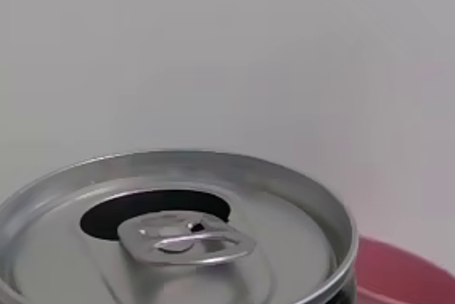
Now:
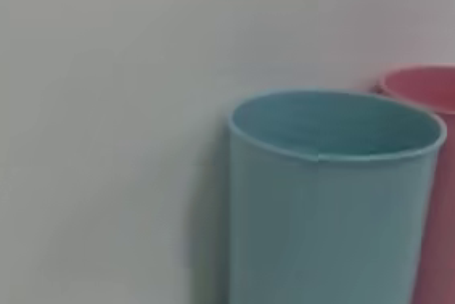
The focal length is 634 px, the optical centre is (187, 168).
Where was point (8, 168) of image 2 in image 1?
out of view
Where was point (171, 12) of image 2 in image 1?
[87, 119]
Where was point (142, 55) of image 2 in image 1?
[45, 153]
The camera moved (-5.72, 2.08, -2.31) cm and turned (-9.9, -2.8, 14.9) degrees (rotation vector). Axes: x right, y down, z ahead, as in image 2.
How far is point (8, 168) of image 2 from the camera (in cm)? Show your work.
In image 1: out of view, so can't triangulate
Depth ≈ 46.7 cm
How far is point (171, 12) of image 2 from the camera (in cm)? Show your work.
In image 1: (87, 119)
Lens distortion: small
Without the rotation = (87, 119) rotated by (9.9, 2.8, -14.9) degrees = (92, 32)
Disparity in x = 92 − 171 = -79 px
Pixels from centre = 92 − 187 = -95 px
Depth = (focal length × move right − pixels from centre × move ahead) ÷ disparity = (634 × (-5.72) − (-95) × (-2.31)) ÷ (-79) = (-3626.48 − 219.45) ÷ (-79) = -3845.93 ÷ (-79) = 48.7 cm
